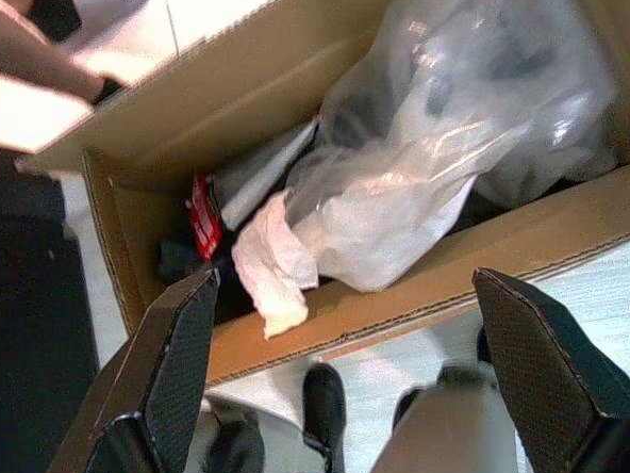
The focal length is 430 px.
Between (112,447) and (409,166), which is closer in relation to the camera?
(112,447)

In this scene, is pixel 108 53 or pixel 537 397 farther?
pixel 108 53

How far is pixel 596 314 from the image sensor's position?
1.786 ft

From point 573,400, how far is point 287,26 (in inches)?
11.76

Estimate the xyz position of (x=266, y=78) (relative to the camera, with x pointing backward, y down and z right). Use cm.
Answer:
(-35.9, -13.1, -4.1)

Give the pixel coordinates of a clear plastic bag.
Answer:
(467, 116)

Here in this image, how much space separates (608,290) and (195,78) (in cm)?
52.9

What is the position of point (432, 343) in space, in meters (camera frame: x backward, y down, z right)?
(-0.616, 0.149, 0.163)

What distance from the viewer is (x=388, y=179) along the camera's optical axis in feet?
0.85

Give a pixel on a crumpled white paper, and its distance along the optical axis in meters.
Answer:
(270, 263), 0.315 meters

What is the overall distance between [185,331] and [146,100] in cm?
29.7

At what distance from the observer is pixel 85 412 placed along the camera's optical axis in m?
0.07

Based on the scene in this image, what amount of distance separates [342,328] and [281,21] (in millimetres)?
213

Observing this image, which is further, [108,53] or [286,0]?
[108,53]

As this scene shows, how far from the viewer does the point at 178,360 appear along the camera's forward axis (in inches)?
3.16

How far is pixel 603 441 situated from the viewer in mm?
68

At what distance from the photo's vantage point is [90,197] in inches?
14.17

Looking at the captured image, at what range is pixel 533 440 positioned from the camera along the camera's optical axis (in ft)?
0.29

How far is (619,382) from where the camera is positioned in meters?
0.07
